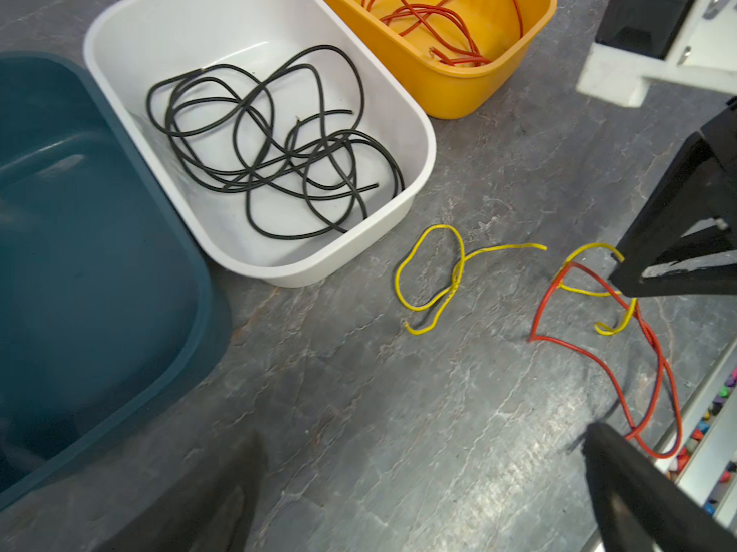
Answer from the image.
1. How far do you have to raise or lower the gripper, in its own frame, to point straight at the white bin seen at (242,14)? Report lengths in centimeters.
up by 13.2 cm
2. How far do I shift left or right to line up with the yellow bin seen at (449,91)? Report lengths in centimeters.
right by 3.0 cm
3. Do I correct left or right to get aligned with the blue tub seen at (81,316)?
left
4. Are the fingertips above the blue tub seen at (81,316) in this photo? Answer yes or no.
no
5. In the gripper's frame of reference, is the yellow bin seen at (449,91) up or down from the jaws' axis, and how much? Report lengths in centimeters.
up by 7.5 cm
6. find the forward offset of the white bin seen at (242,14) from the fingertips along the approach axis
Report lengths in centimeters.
around 29.5 cm
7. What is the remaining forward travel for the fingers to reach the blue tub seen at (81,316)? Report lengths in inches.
around 5.1 in
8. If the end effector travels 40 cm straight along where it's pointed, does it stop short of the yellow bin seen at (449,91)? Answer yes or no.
no
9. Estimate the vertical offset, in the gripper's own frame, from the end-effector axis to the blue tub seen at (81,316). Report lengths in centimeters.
down by 5.0 cm
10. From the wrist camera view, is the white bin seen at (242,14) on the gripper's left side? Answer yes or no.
yes
